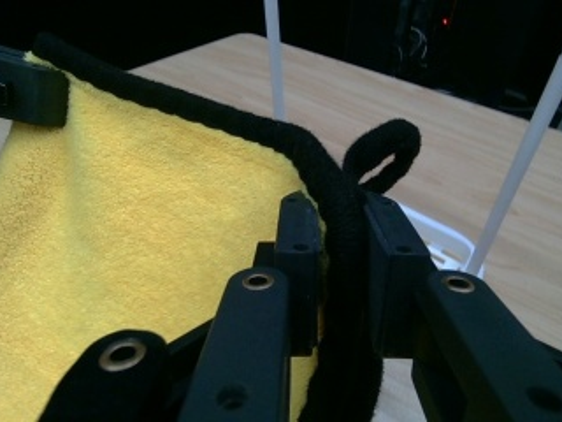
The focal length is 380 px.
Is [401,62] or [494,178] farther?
[401,62]

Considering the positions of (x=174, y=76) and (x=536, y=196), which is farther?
(x=174, y=76)

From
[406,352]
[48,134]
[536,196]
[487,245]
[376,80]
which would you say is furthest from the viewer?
[376,80]

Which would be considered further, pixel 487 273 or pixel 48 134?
pixel 487 273

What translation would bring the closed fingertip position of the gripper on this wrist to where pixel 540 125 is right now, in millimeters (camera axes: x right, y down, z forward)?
(96, -43, 46)

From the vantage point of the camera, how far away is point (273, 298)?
0.206 ft

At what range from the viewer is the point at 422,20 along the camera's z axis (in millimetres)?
1677

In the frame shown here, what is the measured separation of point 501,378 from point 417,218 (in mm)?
238

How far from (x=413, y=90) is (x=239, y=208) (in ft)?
1.408

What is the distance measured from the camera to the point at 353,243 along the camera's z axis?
83 millimetres

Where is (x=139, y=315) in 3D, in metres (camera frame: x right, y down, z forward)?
(-0.055, 0.041, 0.154)

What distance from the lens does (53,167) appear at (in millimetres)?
167

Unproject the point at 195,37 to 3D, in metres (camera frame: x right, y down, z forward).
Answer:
(-0.283, -0.580, 1.294)

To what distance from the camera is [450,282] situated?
66 mm

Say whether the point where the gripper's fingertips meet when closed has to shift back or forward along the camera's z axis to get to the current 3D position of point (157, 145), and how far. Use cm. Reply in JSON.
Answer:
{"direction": "forward", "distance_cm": 3.9}

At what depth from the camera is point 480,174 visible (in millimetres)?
348

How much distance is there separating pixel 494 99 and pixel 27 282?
1640 mm

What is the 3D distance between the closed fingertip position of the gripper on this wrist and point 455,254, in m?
0.181

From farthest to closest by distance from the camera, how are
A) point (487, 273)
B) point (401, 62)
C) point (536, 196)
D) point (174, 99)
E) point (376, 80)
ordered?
point (401, 62) > point (376, 80) > point (536, 196) > point (487, 273) > point (174, 99)

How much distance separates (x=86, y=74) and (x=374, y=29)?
1.529 meters

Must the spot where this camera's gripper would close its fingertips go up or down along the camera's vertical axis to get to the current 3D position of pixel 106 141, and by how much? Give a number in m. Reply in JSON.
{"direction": "up", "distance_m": 0.034}

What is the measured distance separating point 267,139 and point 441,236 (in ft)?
0.636

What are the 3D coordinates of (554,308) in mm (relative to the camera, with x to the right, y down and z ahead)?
(181, 65, 240)

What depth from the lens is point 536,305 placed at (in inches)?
9.52

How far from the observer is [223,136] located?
5.19 inches

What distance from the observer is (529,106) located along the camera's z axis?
1.713 meters

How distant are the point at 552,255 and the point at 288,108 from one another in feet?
1.001
